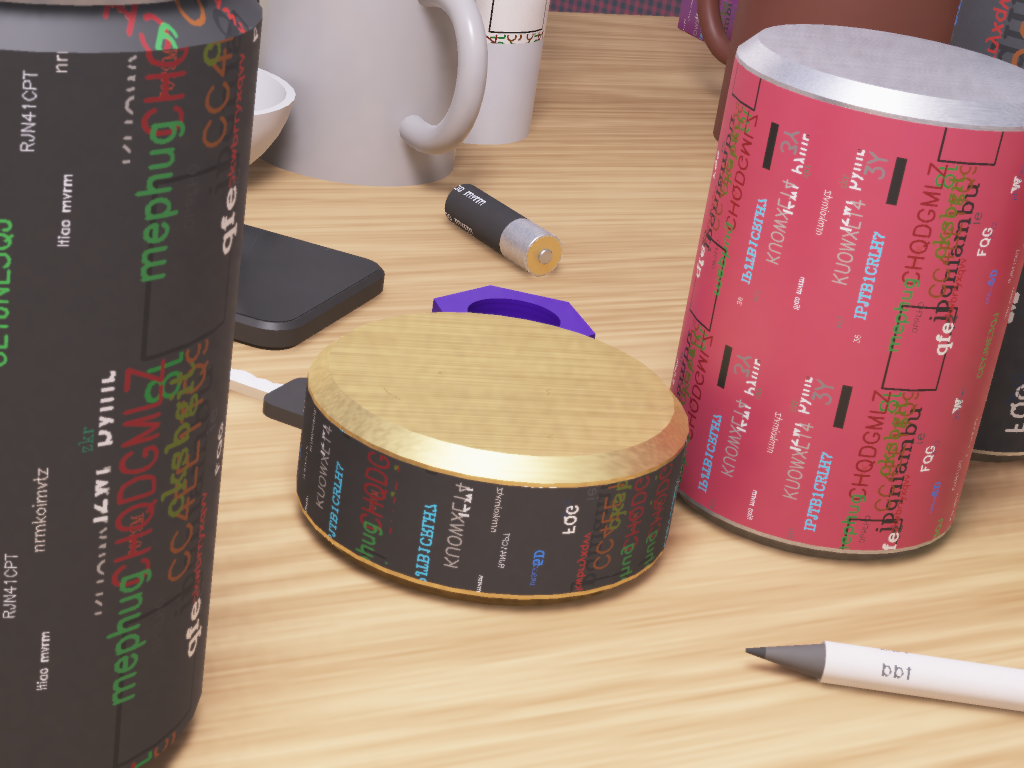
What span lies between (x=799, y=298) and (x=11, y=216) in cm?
19.8

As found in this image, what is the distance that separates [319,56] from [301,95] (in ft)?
0.052

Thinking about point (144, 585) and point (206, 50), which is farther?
point (144, 585)

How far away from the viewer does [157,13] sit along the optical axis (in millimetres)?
245

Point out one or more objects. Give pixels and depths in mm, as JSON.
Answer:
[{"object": "can", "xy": [850, 288], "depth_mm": 384}, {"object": "battery", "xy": [503, 230], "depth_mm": 568}]

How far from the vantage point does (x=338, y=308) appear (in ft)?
1.641

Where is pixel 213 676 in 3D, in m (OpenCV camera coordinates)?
(-0.056, 0.055, 0.333)

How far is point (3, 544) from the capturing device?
0.856 ft

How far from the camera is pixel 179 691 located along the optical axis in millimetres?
300

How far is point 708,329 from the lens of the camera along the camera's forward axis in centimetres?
41.0

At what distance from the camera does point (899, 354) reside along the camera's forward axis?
390mm

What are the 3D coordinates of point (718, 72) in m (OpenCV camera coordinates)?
(0.101, -0.153, 0.876)

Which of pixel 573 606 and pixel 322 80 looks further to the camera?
pixel 322 80

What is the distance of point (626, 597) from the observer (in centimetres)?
38.4

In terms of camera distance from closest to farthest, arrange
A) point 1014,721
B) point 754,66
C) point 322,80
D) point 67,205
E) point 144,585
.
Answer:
1. point 67,205
2. point 144,585
3. point 1014,721
4. point 754,66
5. point 322,80

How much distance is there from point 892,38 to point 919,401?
0.298ft

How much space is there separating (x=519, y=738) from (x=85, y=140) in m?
0.145

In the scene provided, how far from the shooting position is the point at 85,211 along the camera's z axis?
0.245 meters
